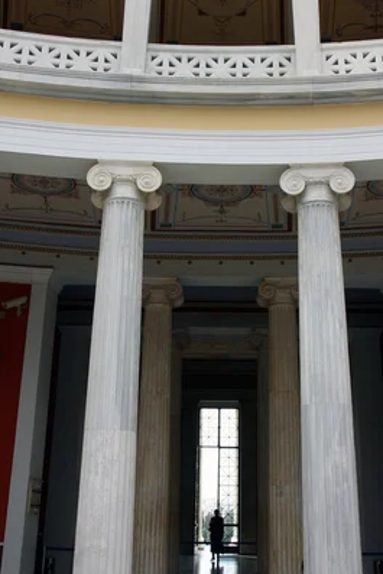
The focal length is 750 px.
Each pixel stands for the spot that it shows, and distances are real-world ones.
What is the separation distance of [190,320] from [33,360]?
3.65 metres

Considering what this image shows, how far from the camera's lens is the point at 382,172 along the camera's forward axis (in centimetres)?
841

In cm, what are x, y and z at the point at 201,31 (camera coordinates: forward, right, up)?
(1192, 16, 417)

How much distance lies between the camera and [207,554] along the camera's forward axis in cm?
2413

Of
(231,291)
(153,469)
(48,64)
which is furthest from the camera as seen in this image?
(231,291)

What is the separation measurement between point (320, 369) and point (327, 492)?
1183mm

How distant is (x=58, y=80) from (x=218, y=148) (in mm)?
1967

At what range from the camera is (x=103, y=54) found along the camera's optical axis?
8719 millimetres

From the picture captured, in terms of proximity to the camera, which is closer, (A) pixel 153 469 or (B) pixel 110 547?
(B) pixel 110 547

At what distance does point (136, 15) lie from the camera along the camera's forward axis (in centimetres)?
888

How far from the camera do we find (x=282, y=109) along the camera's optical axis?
847cm

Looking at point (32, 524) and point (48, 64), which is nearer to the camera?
point (48, 64)

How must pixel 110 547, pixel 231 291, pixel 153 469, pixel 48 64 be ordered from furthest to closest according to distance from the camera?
pixel 231 291 → pixel 153 469 → pixel 48 64 → pixel 110 547

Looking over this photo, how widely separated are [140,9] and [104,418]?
487 centimetres

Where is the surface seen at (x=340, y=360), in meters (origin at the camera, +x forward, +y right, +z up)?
(7.69, 1.53, -0.76)

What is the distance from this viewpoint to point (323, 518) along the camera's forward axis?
7.29 meters

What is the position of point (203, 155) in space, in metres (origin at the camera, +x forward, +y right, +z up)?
(8.36, 0.13, 1.49)

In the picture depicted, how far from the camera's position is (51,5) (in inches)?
454

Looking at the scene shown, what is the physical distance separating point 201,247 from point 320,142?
172 inches

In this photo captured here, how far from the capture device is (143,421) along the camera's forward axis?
38.6 ft

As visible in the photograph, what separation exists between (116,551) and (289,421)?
16.4 feet

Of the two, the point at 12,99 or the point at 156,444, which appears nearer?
the point at 12,99

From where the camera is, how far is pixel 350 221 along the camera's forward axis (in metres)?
11.7
